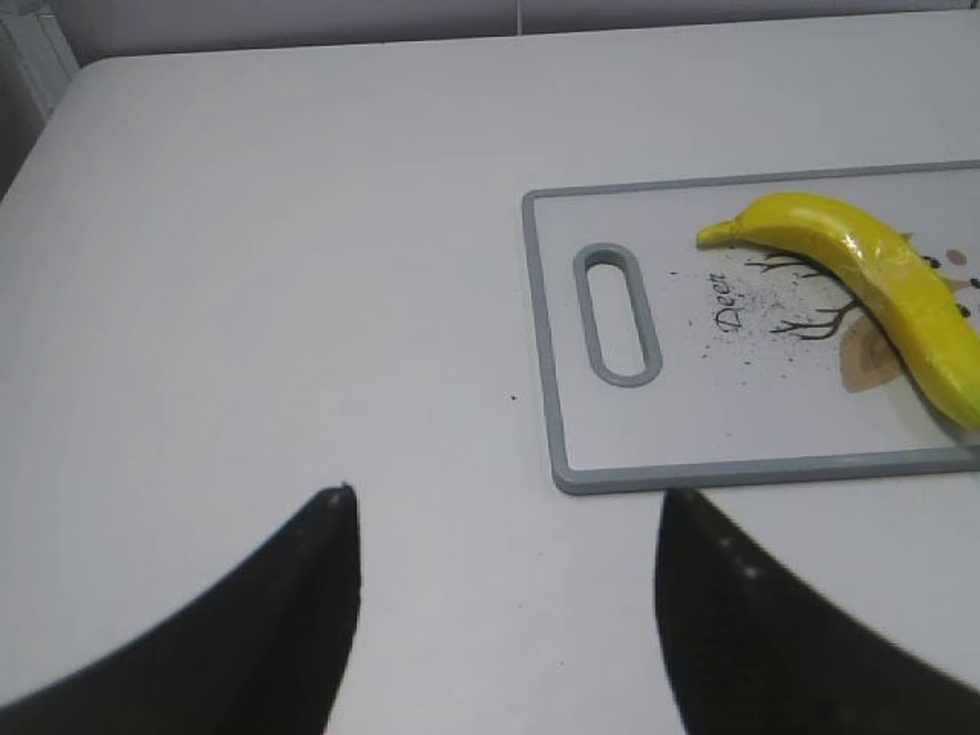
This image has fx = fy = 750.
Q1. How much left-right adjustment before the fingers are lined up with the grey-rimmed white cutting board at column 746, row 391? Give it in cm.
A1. 12.8 centimetres right.

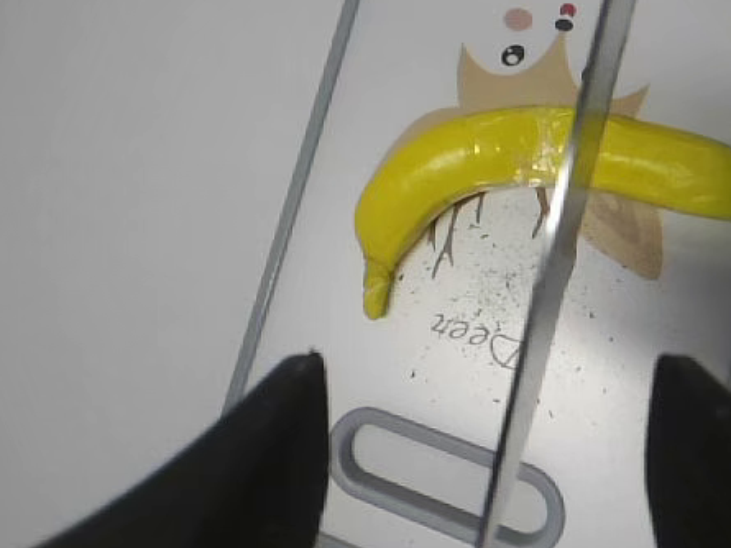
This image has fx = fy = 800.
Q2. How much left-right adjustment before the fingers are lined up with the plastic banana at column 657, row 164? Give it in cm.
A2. 7.0 centimetres right.

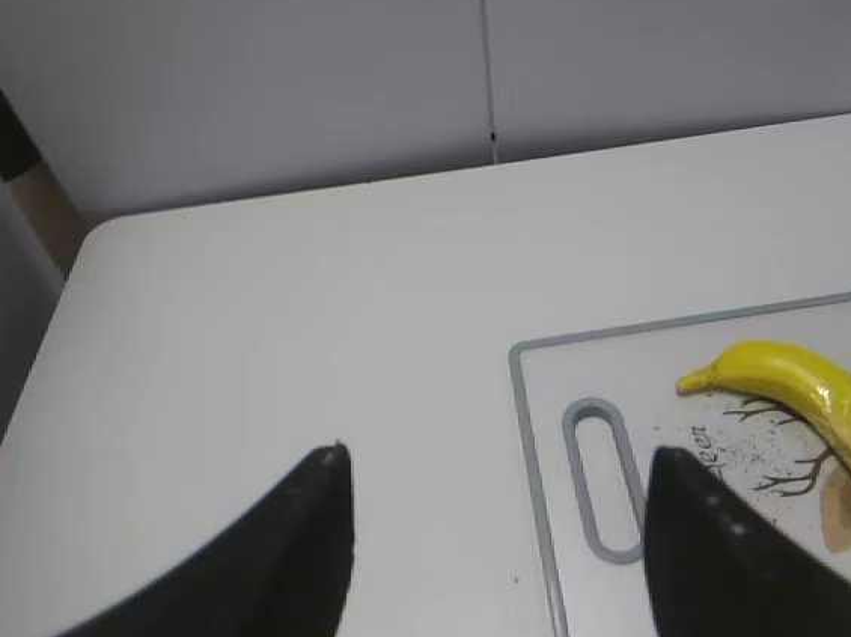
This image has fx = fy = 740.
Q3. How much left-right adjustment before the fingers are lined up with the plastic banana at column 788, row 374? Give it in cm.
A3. 18.2 centimetres right.

